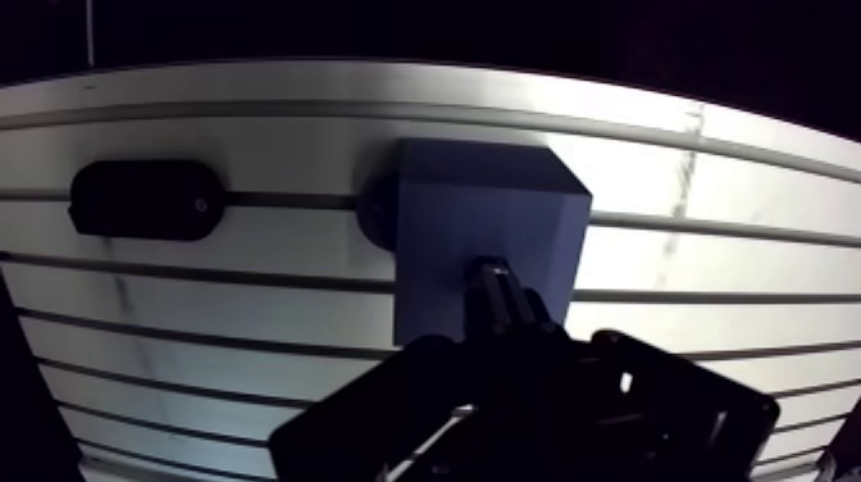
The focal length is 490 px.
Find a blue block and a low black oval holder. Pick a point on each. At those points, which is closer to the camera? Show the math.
Blue block: pixel (495, 201), depth ≈ 18.0 cm
Low black oval holder: pixel (147, 200), depth ≈ 24.2 cm
Comparison: 18.0 < 24.2
Answer: blue block
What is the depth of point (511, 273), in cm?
17.6
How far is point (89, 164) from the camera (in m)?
0.242
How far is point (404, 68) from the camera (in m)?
0.225
